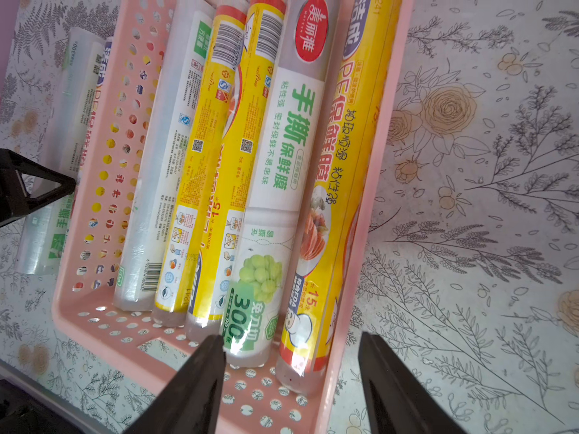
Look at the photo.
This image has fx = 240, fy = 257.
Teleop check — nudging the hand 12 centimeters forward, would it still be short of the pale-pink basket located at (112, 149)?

yes

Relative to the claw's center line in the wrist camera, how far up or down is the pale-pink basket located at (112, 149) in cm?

up by 3.2 centimeters

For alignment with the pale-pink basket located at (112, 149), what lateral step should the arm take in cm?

left by 17.9 centimeters

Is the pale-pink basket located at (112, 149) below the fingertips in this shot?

no

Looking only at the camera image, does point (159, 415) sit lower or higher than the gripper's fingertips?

lower

